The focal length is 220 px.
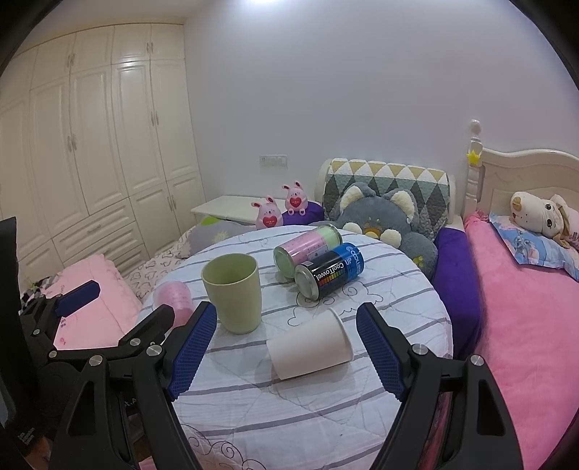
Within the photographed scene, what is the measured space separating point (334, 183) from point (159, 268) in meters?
1.215

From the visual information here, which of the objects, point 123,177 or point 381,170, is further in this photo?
point 123,177

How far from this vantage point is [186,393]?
21.6cm

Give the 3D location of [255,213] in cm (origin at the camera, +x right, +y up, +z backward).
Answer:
(-19.6, 22.6, -145.2)

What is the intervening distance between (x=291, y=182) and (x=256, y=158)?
348mm

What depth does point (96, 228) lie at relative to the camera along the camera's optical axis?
130.1 cm

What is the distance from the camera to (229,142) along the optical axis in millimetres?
1660

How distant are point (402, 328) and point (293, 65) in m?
1.488

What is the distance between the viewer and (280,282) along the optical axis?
41.1cm

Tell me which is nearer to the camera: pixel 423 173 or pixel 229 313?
pixel 229 313

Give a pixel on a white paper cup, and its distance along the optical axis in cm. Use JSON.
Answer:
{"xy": [311, 349], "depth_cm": 21.9}

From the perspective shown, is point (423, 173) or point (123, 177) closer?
point (423, 173)

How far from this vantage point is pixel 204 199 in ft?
7.125

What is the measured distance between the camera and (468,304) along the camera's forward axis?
17.48 inches

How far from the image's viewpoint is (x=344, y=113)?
107.6 cm

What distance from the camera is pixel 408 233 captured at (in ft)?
2.770

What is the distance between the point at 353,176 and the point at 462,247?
2.120 ft

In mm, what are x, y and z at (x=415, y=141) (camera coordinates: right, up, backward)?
(685, 555, -930)
